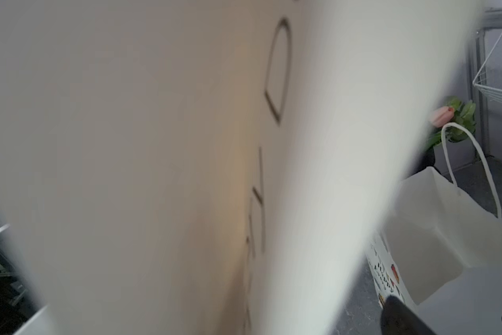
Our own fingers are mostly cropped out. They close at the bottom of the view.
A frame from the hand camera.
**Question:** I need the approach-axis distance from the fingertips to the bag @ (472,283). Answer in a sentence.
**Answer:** It's 14.3 cm.

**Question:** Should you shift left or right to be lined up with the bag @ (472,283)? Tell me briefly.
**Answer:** Going by the photo, right.

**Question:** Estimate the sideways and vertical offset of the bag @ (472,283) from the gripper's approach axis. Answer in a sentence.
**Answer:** Shift 22.7 cm right and 15.1 cm down.

